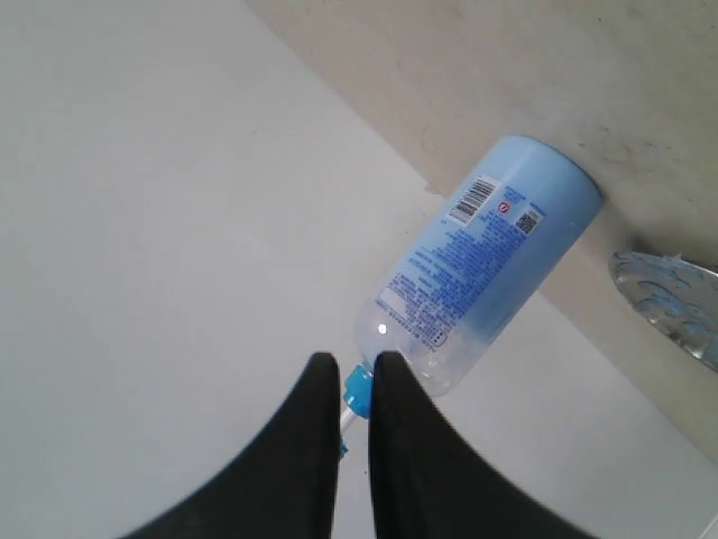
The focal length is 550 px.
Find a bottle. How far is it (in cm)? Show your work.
Position in the image: (494, 254)
Edge pixels: (405, 253), (501, 333)
Size in the image = sqrt((501 - 405)^2 + (333 - 253)^2) = 125 px
Actual size ≈ 8.4 cm
Depth = focal length * actual size / size in the image = 550 * 8.4 / 125 = 37.0 cm
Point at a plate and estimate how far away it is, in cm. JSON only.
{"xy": [672, 299], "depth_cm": 43.7}
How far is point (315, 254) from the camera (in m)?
0.659
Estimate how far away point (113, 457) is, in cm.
61.0
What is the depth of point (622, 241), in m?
0.421
